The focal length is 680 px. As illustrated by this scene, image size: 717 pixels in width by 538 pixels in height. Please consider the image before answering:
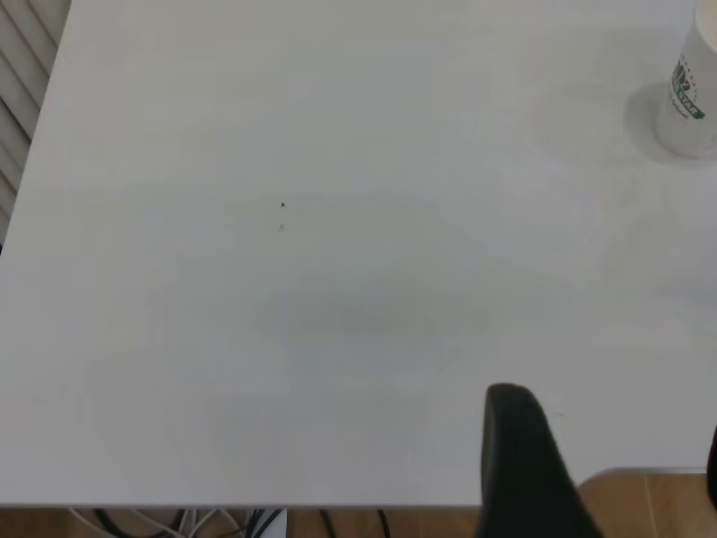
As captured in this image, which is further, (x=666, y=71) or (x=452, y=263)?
(x=666, y=71)

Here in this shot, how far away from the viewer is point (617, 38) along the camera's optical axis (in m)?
0.634

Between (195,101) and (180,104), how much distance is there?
13 millimetres

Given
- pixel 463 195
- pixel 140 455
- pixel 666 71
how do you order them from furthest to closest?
pixel 666 71
pixel 463 195
pixel 140 455

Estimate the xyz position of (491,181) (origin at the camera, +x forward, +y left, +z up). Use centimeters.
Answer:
(56.2, -10.2, 7.9)

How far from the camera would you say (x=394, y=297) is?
513 millimetres

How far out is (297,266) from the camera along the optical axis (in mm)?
526

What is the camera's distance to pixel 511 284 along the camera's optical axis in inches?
20.38

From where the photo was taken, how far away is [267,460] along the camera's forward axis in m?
0.459

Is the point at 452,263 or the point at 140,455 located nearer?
the point at 140,455

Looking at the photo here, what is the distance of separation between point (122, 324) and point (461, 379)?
0.249 m

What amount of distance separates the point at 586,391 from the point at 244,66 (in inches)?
15.79

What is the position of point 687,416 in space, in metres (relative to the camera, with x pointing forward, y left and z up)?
(0.471, -0.218, -0.095)

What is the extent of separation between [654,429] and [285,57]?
0.434 meters

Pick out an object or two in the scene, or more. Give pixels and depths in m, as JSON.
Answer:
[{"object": "wooden floor", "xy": [639, 504], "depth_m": 1.215}]

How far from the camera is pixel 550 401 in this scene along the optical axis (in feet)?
1.560

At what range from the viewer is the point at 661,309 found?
0.507 metres

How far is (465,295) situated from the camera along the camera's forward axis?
51.3 cm
